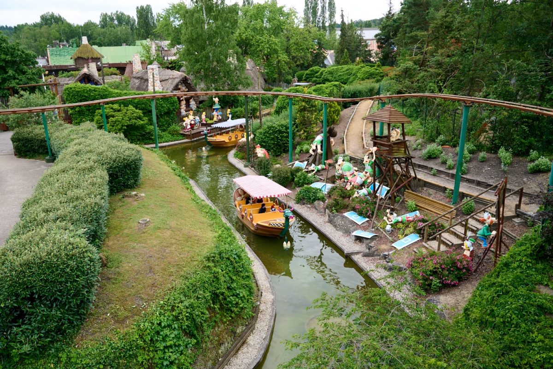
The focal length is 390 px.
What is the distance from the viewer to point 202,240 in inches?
451

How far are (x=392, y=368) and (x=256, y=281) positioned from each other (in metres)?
6.68

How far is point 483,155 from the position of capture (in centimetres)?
1762

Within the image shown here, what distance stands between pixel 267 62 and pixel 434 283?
46508 mm

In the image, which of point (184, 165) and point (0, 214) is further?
point (184, 165)

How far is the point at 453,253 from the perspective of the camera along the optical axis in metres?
11.0

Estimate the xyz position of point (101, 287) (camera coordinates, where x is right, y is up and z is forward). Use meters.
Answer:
(-3.87, -2.27, 8.52)

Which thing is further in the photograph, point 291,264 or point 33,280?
point 291,264

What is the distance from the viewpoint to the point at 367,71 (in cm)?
4259

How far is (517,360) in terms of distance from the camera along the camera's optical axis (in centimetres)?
671

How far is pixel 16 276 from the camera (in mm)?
6773

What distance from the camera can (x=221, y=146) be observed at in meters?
31.1

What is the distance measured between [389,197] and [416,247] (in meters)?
3.45

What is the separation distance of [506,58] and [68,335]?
78.0 ft

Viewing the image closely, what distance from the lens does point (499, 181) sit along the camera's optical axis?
1570cm

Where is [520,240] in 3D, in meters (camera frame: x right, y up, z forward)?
(6.42, -1.46, 10.16)

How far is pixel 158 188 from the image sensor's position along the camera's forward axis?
605 inches

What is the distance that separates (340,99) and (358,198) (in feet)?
21.8

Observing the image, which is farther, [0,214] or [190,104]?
[190,104]

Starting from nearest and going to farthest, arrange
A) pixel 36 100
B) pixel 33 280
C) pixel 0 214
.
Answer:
1. pixel 33 280
2. pixel 0 214
3. pixel 36 100

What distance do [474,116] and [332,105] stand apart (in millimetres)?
10692

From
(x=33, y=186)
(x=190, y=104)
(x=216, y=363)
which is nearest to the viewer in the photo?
(x=216, y=363)

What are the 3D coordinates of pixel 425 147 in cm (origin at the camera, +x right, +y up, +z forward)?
(826, 204, 2142)
